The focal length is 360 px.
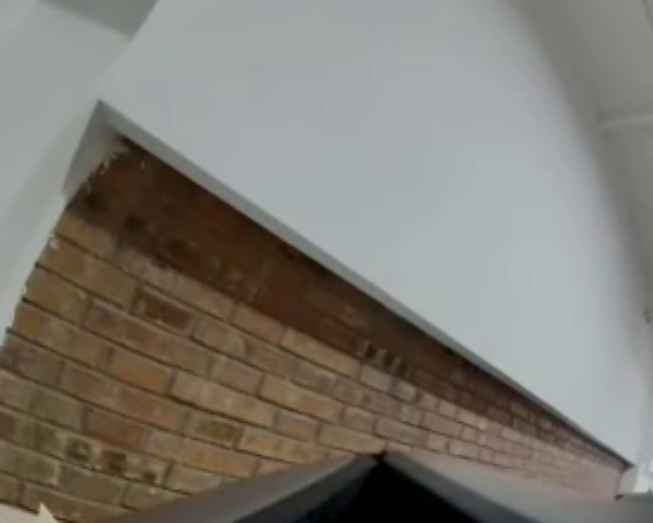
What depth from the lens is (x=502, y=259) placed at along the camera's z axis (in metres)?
0.985

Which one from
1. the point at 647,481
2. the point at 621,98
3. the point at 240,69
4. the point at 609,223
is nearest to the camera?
the point at 240,69

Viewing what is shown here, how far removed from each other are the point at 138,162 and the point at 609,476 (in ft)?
14.653

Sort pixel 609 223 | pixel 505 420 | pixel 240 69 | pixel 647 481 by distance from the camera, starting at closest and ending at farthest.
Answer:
pixel 240 69 → pixel 505 420 → pixel 609 223 → pixel 647 481

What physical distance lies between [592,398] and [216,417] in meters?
2.006

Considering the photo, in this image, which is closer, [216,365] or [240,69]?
[240,69]

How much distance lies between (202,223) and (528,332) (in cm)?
106.8

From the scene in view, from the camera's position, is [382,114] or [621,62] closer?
[382,114]

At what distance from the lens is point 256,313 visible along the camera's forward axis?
2.403 ft

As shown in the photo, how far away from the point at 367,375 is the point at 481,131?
0.757 m

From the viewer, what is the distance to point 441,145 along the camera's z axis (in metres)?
0.835

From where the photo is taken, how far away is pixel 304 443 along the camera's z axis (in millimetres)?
775

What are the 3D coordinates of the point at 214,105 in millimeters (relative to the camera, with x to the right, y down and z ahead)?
(-180, -247, 538)

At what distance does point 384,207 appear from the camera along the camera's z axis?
2.389 ft

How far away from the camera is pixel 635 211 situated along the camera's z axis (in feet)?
6.801

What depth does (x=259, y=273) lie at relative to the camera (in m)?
0.739

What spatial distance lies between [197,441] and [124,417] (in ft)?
0.496

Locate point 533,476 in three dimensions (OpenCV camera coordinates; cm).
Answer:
(105.9, 111.9, 146.6)

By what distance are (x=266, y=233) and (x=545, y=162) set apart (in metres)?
1.094

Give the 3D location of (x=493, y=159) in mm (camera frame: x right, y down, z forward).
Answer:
(487, -309, 967)

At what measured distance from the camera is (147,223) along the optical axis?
0.623 m

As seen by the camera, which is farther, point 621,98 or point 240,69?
point 621,98

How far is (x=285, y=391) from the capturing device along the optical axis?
758 millimetres
